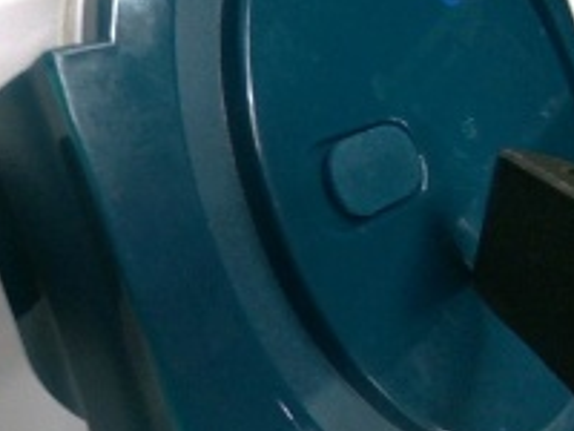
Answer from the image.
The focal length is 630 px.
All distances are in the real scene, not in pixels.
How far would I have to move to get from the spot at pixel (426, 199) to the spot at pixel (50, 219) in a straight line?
From the spot at pixel (426, 199) to the spot at pixel (50, 219) it is 5.8 centimetres.
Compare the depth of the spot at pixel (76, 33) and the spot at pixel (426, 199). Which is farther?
Checking the spot at pixel (76, 33) against the spot at pixel (426, 199), the farther from the camera turns out to be the spot at pixel (426, 199).
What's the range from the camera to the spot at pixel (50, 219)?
From the lens, the spot at pixel (50, 219) is about 6.7 centimetres away.
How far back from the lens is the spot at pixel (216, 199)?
Along the camera's viewing axis, the spot at pixel (216, 199) is 7.2 centimetres out.
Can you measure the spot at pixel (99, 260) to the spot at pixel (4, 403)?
The straight-line distance between the spot at pixel (99, 260) and the spot at pixel (4, 403) is 7.0 centimetres.
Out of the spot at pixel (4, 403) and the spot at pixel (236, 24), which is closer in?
In the comparison between the spot at pixel (4, 403) and the spot at pixel (236, 24), the closer to the camera is the spot at pixel (236, 24).
